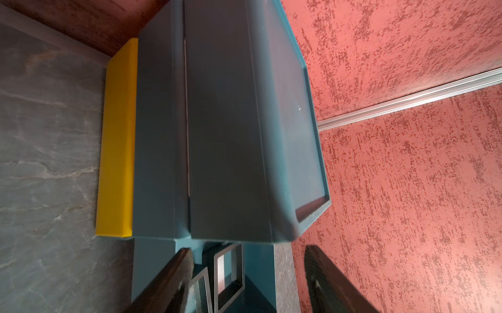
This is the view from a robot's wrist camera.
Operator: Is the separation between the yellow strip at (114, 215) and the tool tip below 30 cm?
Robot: yes
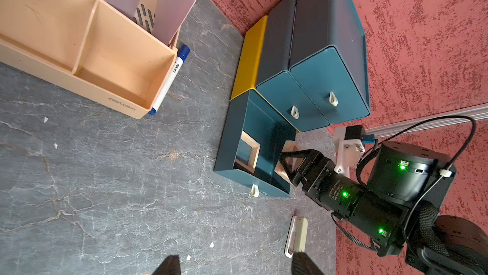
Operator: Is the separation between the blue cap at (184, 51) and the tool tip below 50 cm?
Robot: yes
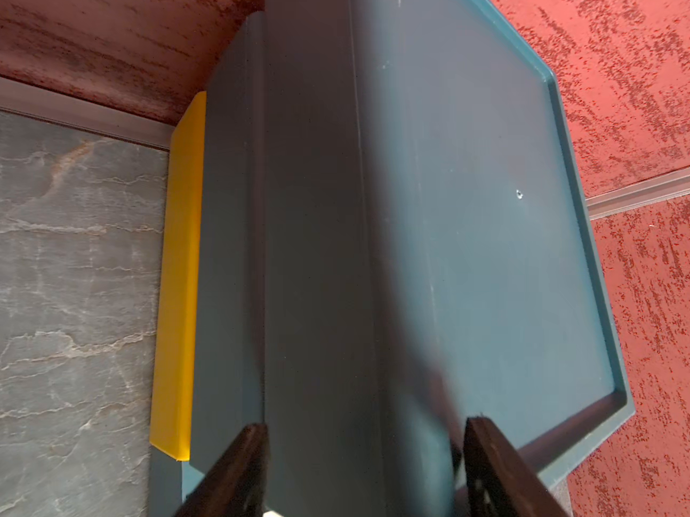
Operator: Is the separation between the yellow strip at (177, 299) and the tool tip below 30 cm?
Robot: yes
